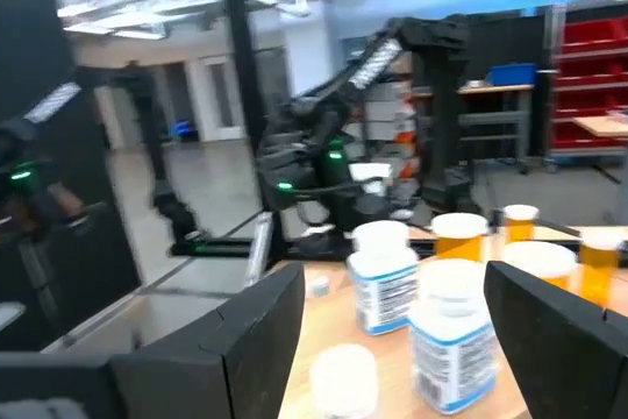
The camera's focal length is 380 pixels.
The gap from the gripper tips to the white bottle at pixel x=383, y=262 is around 17.3 cm.
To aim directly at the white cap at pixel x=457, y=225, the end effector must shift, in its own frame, down.
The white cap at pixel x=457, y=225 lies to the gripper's right.
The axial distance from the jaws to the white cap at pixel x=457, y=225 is 21.0 cm.
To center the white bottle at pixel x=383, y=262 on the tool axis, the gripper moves 0.9 cm to the right and 7.9 cm down.
